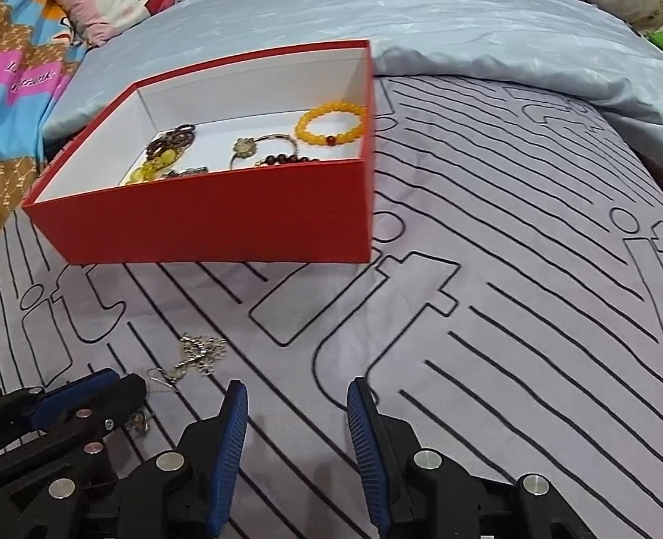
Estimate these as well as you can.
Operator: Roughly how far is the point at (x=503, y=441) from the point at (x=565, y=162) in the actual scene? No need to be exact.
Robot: About 21 centimeters
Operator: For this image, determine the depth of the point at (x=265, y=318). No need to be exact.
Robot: About 18 centimeters
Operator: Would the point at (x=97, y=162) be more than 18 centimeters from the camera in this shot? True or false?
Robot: True
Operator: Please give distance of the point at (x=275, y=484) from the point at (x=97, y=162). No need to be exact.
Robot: About 28 centimeters
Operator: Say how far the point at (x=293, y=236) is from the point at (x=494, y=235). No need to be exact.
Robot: About 11 centimeters
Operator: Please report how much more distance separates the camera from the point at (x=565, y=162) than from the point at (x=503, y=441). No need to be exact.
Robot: About 10 centimeters
